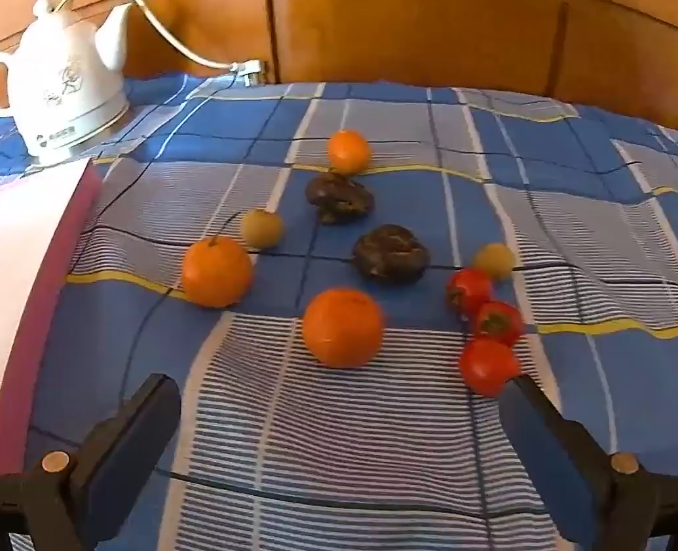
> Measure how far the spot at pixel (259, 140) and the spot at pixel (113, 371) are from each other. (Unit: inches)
10.5 inches
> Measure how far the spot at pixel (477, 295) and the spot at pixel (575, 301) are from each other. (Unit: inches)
2.8 inches
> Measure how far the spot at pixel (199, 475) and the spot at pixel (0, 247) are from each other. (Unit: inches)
11.8 inches
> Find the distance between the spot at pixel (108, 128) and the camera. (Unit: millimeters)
406 millimeters
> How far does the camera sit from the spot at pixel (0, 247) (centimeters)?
27.1 centimeters
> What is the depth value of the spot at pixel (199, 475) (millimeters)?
148 millimeters
